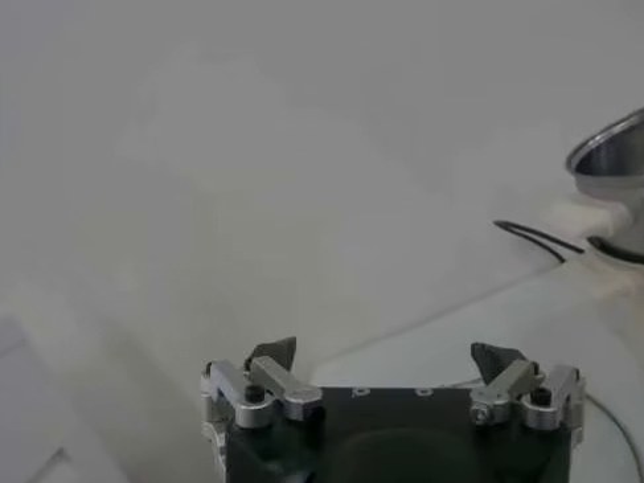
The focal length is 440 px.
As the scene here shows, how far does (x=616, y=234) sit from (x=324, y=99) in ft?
1.384

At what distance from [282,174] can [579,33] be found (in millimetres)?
470

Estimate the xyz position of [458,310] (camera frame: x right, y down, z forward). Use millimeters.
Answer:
(222, 112, 693)

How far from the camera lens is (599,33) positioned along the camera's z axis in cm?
58.9

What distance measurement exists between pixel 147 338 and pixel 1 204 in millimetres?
284

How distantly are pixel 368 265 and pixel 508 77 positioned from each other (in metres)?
0.344

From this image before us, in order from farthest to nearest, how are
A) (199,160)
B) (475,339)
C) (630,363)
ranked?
(199,160)
(475,339)
(630,363)

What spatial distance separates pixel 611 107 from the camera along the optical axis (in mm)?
611

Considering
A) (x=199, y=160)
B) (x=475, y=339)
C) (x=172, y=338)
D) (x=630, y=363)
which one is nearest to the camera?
(x=630, y=363)

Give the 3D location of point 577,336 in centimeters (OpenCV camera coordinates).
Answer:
(31.4, 11.7, 50.8)

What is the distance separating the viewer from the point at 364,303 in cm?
70.1

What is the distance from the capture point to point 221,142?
25.39 inches

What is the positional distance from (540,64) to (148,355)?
753 mm

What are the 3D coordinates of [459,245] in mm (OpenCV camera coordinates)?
(217, 6, 672)

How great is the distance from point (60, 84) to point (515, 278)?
72.7 cm

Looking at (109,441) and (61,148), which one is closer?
(61,148)

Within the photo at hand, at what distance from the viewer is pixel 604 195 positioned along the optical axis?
334 mm

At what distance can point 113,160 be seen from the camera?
0.656 metres

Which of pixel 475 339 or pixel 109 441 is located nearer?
pixel 475 339

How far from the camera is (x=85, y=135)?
0.648m

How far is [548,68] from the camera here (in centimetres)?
60.3

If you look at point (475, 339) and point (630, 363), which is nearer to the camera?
point (630, 363)

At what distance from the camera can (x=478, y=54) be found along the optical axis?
1.977 ft
